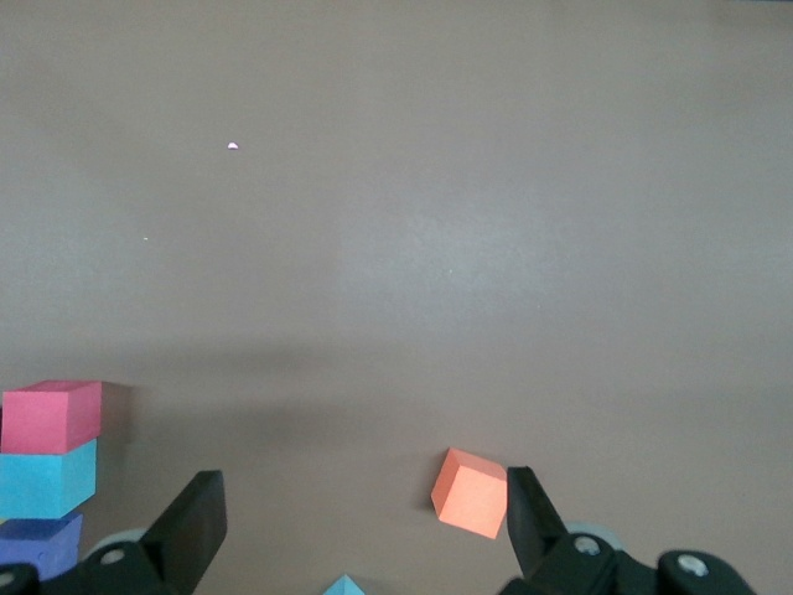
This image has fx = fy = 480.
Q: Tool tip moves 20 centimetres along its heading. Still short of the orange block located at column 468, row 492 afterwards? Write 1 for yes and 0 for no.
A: 1
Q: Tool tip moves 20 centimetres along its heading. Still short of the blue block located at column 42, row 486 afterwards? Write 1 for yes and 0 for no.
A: 1
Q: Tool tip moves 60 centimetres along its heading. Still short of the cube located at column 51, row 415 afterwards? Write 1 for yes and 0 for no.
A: 0
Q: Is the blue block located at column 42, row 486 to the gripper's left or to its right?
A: left
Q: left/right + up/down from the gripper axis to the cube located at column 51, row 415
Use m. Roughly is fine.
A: 0.31 left, 0.08 down
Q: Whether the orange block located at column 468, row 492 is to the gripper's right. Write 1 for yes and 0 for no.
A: 1
